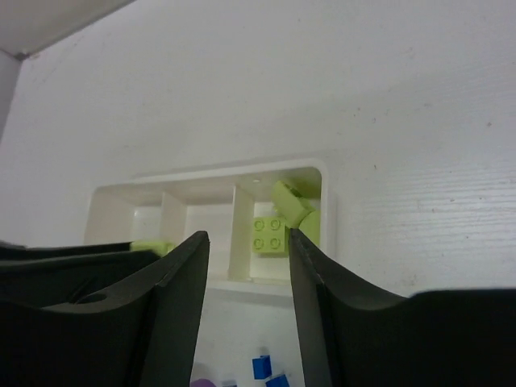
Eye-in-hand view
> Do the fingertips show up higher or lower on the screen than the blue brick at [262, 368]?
In the frame, the fingertips appear higher than the blue brick at [262, 368].
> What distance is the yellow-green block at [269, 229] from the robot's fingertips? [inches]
Distance is 5.0 in.
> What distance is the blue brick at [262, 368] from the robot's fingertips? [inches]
Distance is 6.6 in.
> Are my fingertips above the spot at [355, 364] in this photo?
Yes.
